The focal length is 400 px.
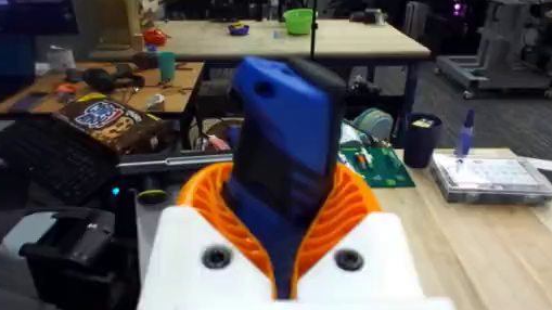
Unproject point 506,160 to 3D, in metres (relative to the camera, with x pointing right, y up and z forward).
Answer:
(0.488, -0.013, 0.843)

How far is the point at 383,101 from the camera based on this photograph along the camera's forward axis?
234.3 cm

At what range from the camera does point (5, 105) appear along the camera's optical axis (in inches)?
56.32

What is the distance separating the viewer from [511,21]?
148.47 inches

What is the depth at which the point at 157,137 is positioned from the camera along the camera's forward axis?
2.936 ft

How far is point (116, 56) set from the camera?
81.15 inches

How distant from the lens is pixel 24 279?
0.35m

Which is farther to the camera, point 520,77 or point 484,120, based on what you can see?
point 520,77

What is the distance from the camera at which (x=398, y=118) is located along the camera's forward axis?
235.3 cm

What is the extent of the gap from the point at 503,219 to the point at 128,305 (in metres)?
0.64

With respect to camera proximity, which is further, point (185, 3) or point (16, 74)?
point (185, 3)

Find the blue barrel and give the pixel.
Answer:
(283,165)

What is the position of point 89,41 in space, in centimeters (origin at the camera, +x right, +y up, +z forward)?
(-99.3, 60.4, 209.7)

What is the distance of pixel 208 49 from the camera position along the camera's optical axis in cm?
220.7

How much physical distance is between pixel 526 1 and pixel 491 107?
44.57 inches

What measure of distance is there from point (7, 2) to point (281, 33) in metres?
1.50

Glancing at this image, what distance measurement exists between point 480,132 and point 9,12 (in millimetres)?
3048

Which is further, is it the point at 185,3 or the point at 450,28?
the point at 450,28
